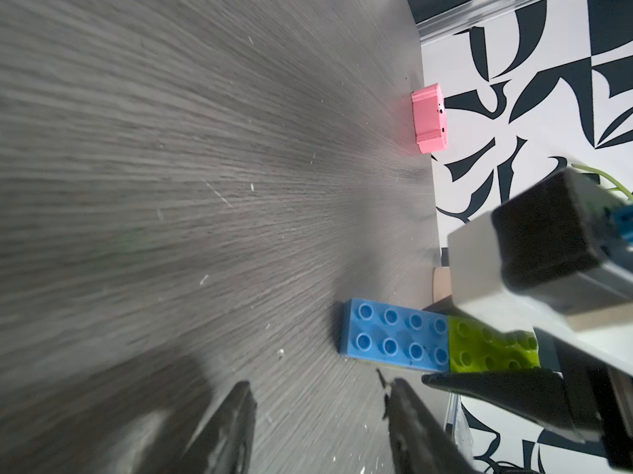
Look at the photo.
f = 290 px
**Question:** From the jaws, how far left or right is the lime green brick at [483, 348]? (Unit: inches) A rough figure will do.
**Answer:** 4 in right.

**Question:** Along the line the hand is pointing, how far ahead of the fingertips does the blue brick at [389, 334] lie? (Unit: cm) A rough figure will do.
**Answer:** Close to 6 cm.

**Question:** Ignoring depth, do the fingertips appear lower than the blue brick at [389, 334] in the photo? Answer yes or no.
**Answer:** Yes.

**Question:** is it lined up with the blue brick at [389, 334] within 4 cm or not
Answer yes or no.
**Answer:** No.

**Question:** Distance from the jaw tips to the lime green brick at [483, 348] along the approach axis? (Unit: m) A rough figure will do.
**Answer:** 0.05 m from the fingertips.

